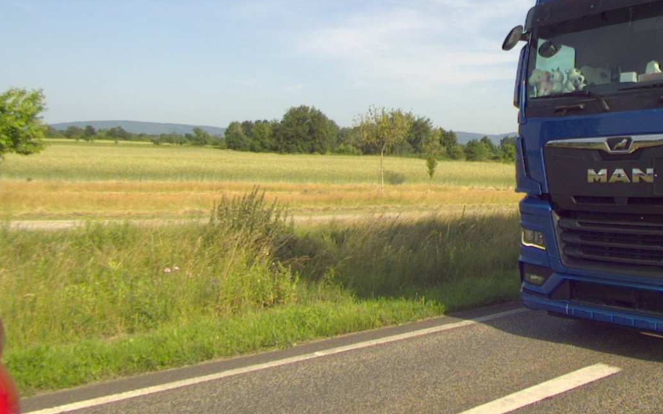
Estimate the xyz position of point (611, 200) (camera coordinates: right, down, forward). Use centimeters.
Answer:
(242, -4, 526)

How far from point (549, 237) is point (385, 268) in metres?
4.52

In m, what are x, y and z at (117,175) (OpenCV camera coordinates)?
(-13.96, -2.05, 44.12)

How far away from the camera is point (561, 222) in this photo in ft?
18.7

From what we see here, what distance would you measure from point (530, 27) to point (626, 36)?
49.1 inches

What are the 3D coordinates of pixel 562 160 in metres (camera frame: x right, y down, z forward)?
(2.13, -0.41, 5.63)

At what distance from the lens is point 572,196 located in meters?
5.60

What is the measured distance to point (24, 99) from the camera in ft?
83.4

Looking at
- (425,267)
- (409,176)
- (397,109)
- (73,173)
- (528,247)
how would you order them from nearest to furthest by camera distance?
1. (528,247)
2. (425,267)
3. (397,109)
4. (73,173)
5. (409,176)

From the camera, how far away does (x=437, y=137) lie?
47424 mm

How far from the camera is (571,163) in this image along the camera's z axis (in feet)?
18.0

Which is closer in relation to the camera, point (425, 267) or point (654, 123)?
point (654, 123)

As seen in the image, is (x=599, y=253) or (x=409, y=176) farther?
(x=409, y=176)

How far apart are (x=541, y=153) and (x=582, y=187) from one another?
57 cm

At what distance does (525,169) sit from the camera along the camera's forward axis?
5984 mm

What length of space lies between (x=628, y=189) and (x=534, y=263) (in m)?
1.30

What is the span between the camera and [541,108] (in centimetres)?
584

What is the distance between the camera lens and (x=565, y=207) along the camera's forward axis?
5.69 meters

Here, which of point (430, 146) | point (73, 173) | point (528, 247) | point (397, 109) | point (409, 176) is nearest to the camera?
point (528, 247)

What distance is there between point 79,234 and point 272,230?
3.49 m

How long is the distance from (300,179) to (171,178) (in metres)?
9.32

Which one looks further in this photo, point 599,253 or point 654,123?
point 599,253

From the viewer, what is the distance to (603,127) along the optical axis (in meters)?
5.29
